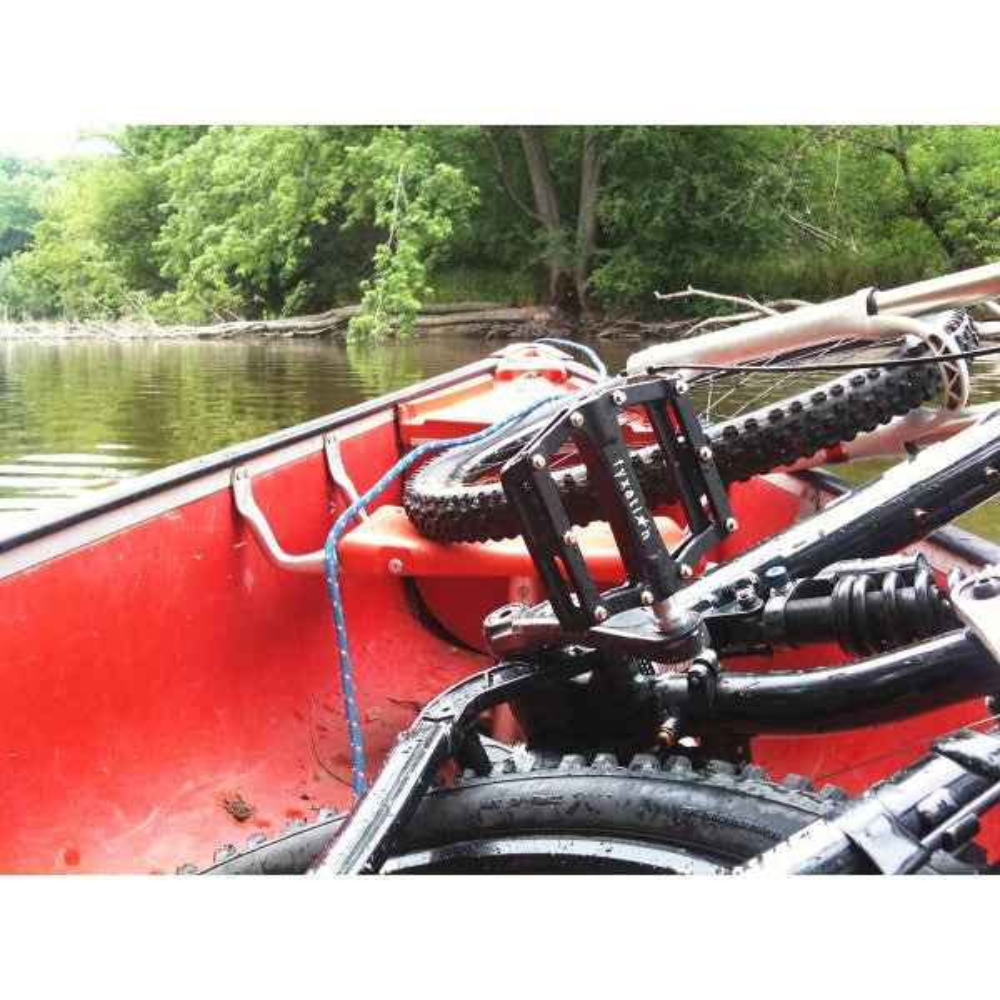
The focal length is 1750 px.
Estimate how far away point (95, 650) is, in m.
1.56
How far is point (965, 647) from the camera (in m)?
1.09
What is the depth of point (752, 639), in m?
1.25
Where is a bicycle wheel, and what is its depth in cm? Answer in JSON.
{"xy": [585, 820], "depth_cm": 115.1}
